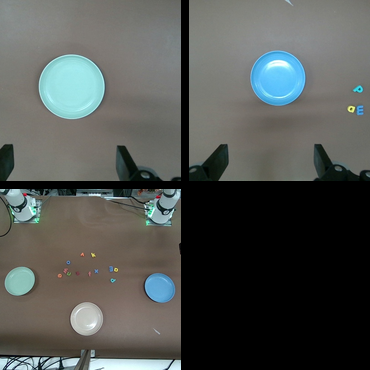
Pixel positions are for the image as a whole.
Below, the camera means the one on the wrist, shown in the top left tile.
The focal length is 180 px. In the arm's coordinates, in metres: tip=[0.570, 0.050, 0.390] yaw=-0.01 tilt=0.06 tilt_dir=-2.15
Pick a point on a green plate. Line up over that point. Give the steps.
Green plate: at (72, 86)
Where the gripper would land: (77, 84)
Error right in the picture ≈ -0.014 m
Error up in the picture ≈ -0.007 m
Picture right, in the arm's axes = (cos(yaw), sin(yaw)) = (cos(-0.01), sin(-0.01)) = (1.000, -0.010)
Picture up, in the arm's axes = (-sin(yaw), cos(yaw)) = (0.010, 1.000)
Move = error right × picture right + error up × picture up = -0.014 × (1.000, -0.010) + (-0.007) × (0.010, 1.000) = (-0.014, -0.007) m
Goal = tip + move = (0.570, 0.050) + (-0.014, -0.007) = (0.556, 0.043) m
Distance to move = √((-0.014)² + (-0.007)²) = 0.016 m
Lined up already (within 0.02 m)? 0.016 < 0.02, so yes
